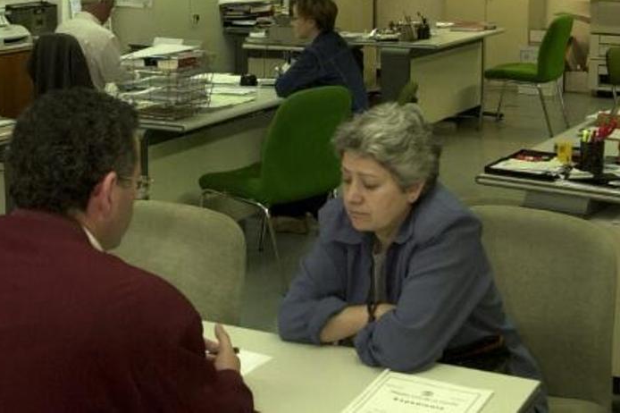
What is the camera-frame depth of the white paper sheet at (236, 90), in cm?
604.7
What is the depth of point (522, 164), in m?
4.05
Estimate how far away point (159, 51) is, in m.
5.32
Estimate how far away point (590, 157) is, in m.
3.99
